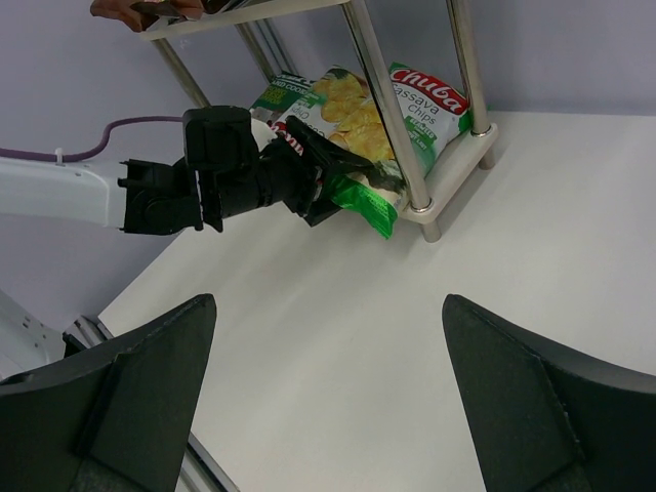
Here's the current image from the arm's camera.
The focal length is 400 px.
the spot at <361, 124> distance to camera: 54cm.
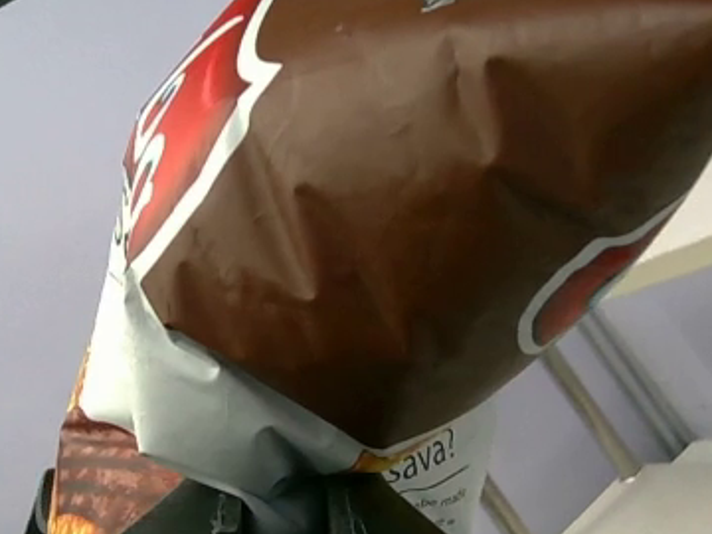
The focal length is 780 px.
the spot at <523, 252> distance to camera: 9cm.
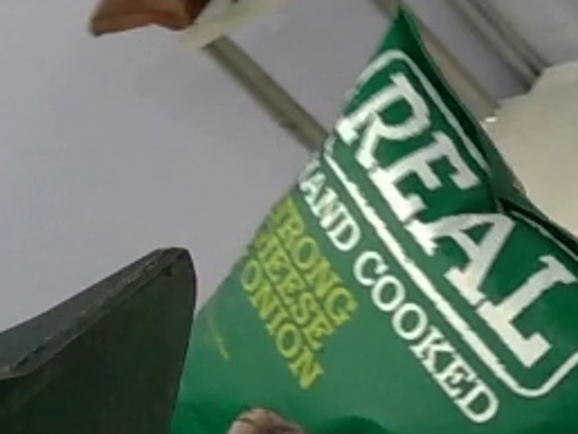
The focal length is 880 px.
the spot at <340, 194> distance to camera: 30cm.
